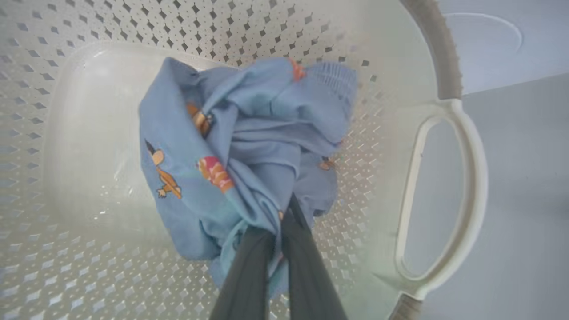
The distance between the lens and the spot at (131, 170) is one hundred ninety-five millimetres.
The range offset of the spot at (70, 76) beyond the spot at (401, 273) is sixty millimetres.
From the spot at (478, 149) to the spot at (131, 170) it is two hundred forty-nine millimetres.
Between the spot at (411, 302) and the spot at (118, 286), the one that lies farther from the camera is the spot at (118, 286).
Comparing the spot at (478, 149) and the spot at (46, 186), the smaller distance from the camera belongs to the spot at (478, 149).
